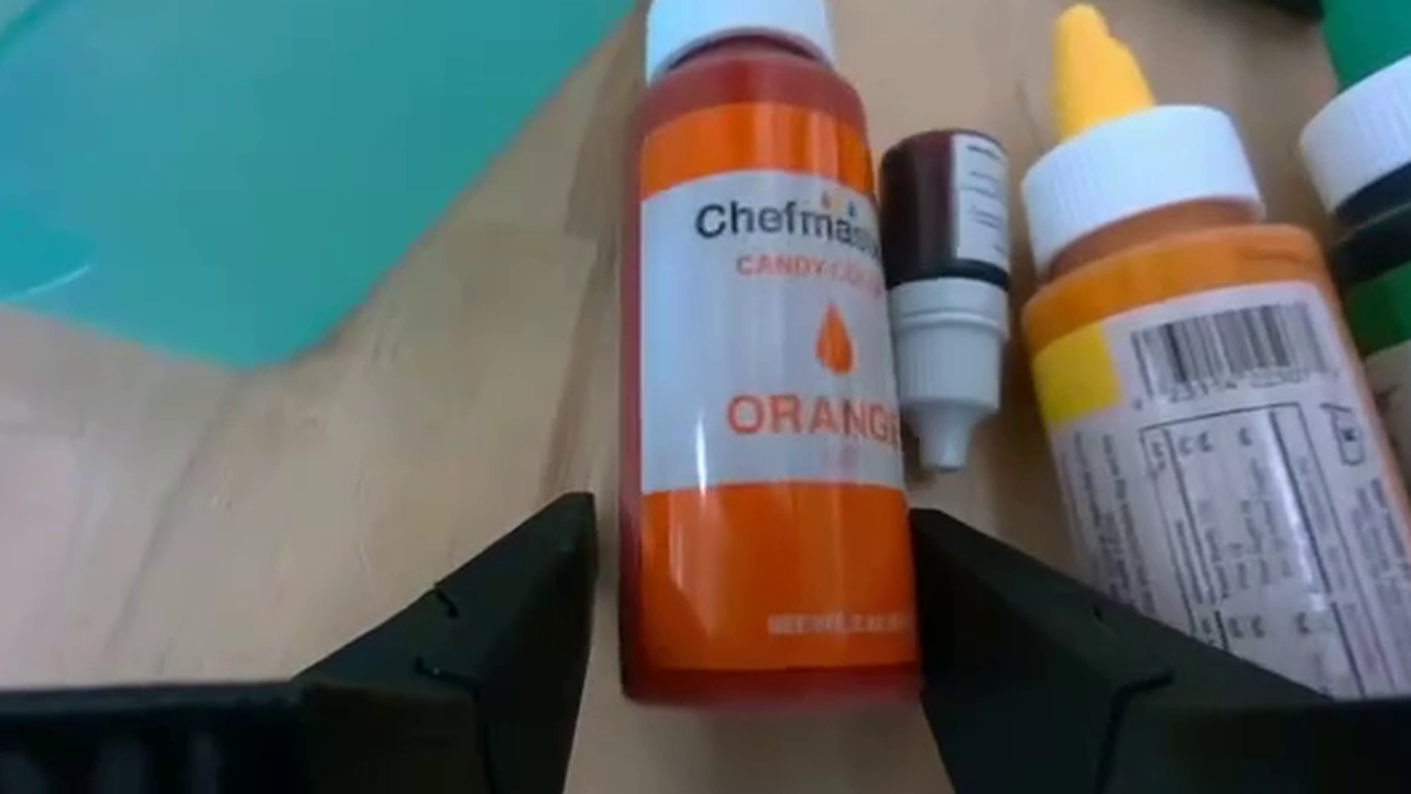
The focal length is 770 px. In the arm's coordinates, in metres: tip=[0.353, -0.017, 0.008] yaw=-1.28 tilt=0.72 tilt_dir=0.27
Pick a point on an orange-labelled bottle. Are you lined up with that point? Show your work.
Orange-labelled bottle: pixel (763, 391)
Where the gripper would land if lowered straight down: (750, 531)
Gap right in the picture ≈ -0.001 m
Gap up in the picture ≈ 0.010 m
Picture right, in the arm's axes = (cos(yaw), sin(yaw)) = (cos(-1.28), sin(-1.28)) = (0.287, -0.958)
Picture up, in the arm's axes = (-sin(yaw), cos(yaw)) = (0.958, 0.287)
Move = gap right × picture right + gap up × picture up = -0.001 × (0.287, -0.958) + 0.010 × (0.958, 0.287) = (0.009, 0.004) m
Goal = tip + move = (0.353, -0.017) + (0.009, 0.004) = (0.362, -0.013) m
Distance to move = √(0.009² + 0.004²) = 0.010 m
Lined up (within 0.02 m)? 0.010 < 0.02, so yes
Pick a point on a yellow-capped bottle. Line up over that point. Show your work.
Yellow-capped bottle: pixel (1205, 414)
Where the gripper would land if lowered straight down: (750, 531)
Gap right in the picture ≈ 0.049 m
Gap up in the picture ≈ 0.006 m
Picture right, in the arm's axes = (cos(yaw), sin(yaw)) = (cos(-1.28), sin(-1.28)) = (0.287, -0.958)
Picture up, in the arm's axes = (-sin(yaw), cos(yaw)) = (0.958, 0.287)
Move = gap right × picture right + gap up × picture up = 0.049 × (0.287, -0.958) + 0.006 × (0.958, 0.287) = (0.020, -0.045) m
Goal = tip + move = (0.353, -0.017) + (0.020, -0.045) = (0.373, -0.062) m
Distance to move = √(0.020² + (-0.045)²) = 0.049 m
Lined up before moving (within 0.02 m)? 0.049 ≥ 0.02, so no
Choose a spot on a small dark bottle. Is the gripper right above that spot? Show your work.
Small dark bottle: pixel (946, 272)
Where the gripper would land if lowered straight down: (750, 531)
Gap right in the picture ≈ 0.027 m
Gap up in the picture ≈ 0.032 m
Picture right, in the arm's axes = (cos(yaw), sin(yaw)) = (cos(-1.28), sin(-1.28)) = (0.287, -0.958)
Picture up, in the arm's axes = (-sin(yaw), cos(yaw)) = (0.958, 0.287)
Move = gap right × picture right + gap up × picture up = 0.027 × (0.287, -0.958) + 0.032 × (0.958, 0.287) = (0.038, -0.017) m
Goal = tip + move = (0.353, -0.017) + (0.038, -0.017) = (0.391, -0.034) m
Distance to move = √(0.038² + (-0.017)²) = 0.042 m
Lined up (within 0.02 m)? 0.042 ≥ 0.02, so no
